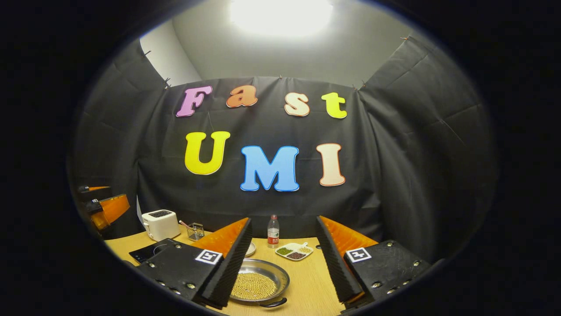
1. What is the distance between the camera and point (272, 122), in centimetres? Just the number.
89.2
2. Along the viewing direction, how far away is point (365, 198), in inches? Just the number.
30.1
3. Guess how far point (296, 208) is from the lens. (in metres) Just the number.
0.781
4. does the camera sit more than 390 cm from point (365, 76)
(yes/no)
no
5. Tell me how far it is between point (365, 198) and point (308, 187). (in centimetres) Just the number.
40.1
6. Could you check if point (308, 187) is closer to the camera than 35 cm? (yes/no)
no
